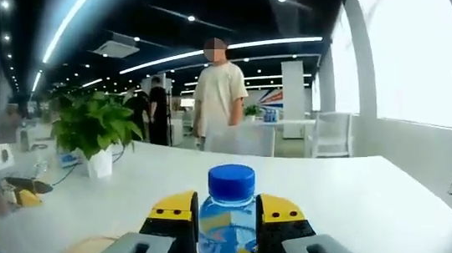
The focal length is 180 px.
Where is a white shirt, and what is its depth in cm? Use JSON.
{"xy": [221, 83], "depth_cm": 146.9}
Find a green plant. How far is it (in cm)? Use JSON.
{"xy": [95, 122], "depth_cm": 45.9}
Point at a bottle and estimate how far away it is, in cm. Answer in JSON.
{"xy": [226, 241], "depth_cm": 11.4}
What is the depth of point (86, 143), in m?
0.448
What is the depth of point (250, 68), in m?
5.456
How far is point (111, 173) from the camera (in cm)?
58.6
